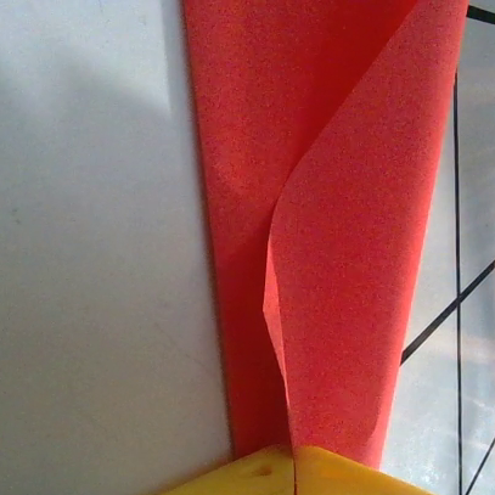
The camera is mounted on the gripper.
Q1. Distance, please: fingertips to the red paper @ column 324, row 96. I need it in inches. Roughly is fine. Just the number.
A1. 3

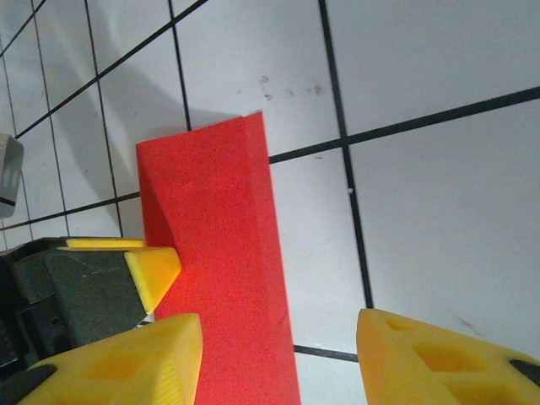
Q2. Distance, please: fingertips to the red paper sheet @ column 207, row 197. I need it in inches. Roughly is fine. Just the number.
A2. 5

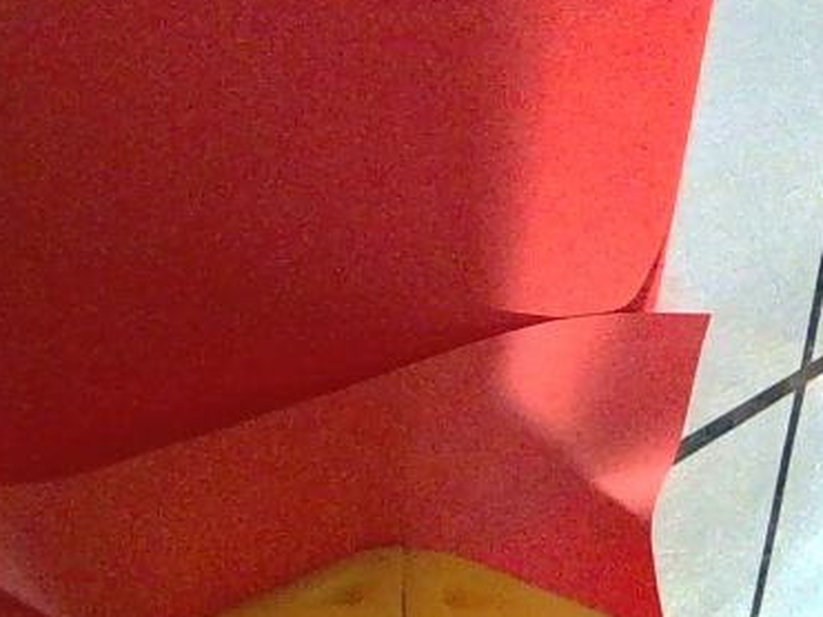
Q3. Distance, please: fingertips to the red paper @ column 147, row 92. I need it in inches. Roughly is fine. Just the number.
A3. 2

